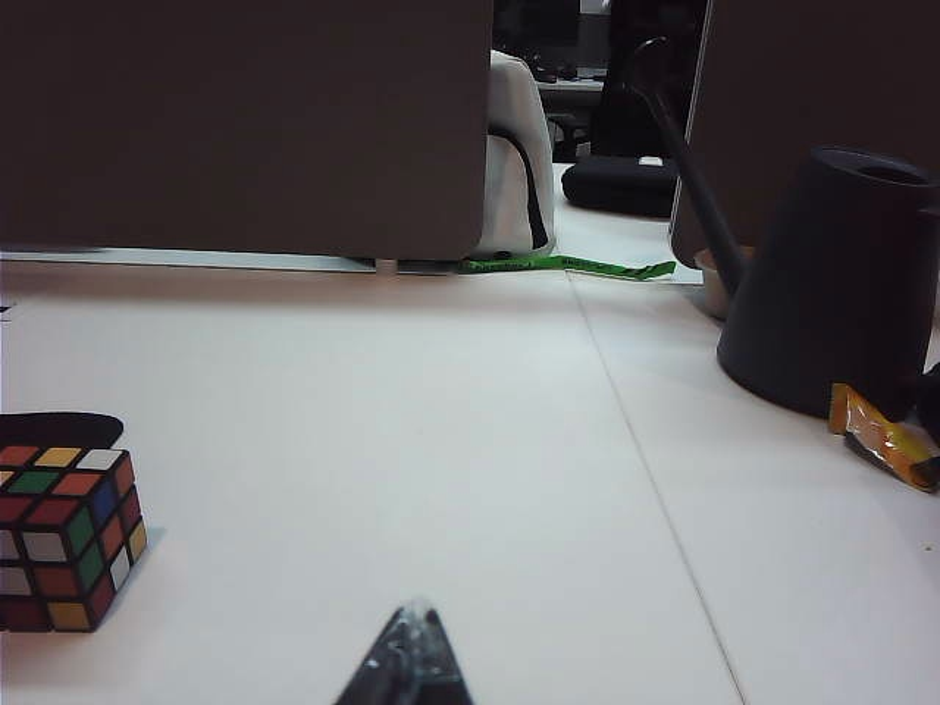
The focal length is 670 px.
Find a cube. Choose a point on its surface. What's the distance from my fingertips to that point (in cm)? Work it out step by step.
Where the fingertips would meet: pixel (415, 610), depth ≈ 9.6 cm
Cube: pixel (74, 535), depth ≈ 27.4 cm
Ahead = object depth - fingertip depth = 27.4 - 9.6 = 17.8 cm
Right of the fingertips ≈ -15.6 cm
Down from the fingertips ≈ 3.9 cm
Distance = √(ahead² + right² + down²) = √(17.8² + (-15.6)² + 3.9²) = 24.0 cm
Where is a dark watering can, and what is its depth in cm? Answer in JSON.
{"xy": [833, 294], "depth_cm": 47.5}
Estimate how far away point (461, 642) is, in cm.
29.7
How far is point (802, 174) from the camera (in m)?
0.494
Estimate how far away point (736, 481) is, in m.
0.418
